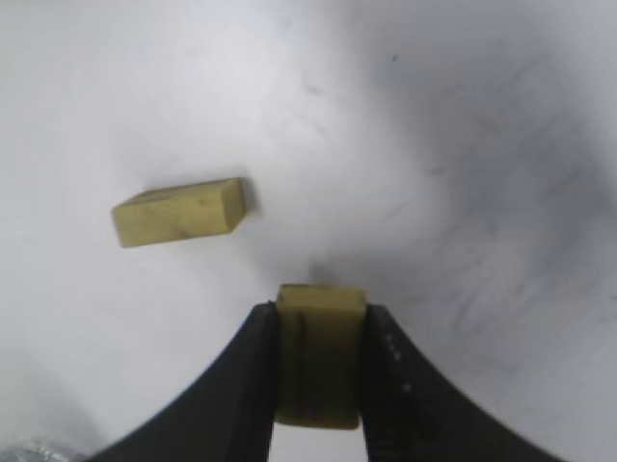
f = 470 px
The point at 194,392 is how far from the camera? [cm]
Approx. 8.0 centimetres.
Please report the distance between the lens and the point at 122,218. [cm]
Approx. 13.3 centimetres.
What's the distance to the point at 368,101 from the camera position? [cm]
Approx. 13.2 centimetres.
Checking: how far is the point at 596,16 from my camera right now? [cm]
Approx. 11.9 centimetres.
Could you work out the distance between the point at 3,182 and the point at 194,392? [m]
Approx. 0.115 metres.
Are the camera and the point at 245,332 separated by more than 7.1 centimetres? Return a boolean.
True
